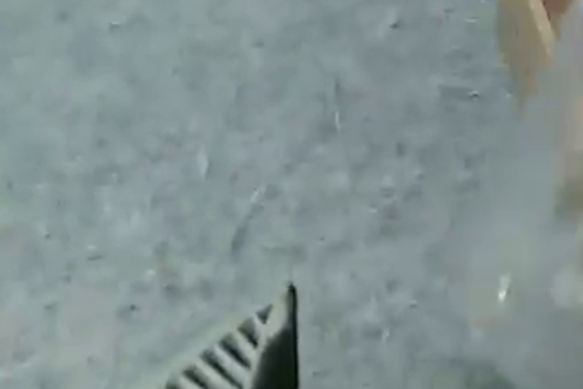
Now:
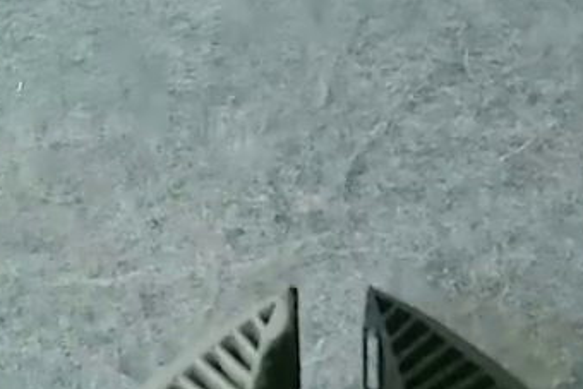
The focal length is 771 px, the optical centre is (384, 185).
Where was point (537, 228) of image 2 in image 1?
[412, 272]
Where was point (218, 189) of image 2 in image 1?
[108, 269]
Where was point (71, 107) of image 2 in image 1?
out of view
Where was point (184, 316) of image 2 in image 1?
out of view
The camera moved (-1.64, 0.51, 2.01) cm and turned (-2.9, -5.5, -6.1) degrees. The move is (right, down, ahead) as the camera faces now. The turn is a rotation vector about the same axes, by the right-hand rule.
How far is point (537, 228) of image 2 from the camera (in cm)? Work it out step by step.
Match in image 1: (412, 272)
Lens distortion: small
With the camera's turn undone = (412, 272) rotated by (2.9, 5.5, 6.1) degrees = (479, 240)
Parallax in x = 479 - 537 = -58 px
Pixels from centre = 479 - 384 = 95 px
Depth = (focal length * move right - pixels from centre * move ahead) / parallax = (771 * (-1.64) - 95 * 2.01) / (-58) = (-1264.44 - 190.95) / (-58) = -1455.39 / (-58) = 25.1 cm
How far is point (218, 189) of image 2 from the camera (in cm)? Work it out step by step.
Match in image 1: (108, 269)
Lens distortion: small
With the camera's turn undone = (108, 269) rotated by (2.9, 5.5, 6.1) degrees = (185, 203)
Parallax in x = 185 - 218 = -33 px
Pixels from centre = 185 - 384 = -199 px
Depth = (focal length * move right - pixels from centre * move ahead) / parallax = (771 * (-1.64) - (-199) * 2.01) / (-33) = (-1264.44 - (-399.99)) / (-33) = -864.45 / (-33) = 26.2 cm
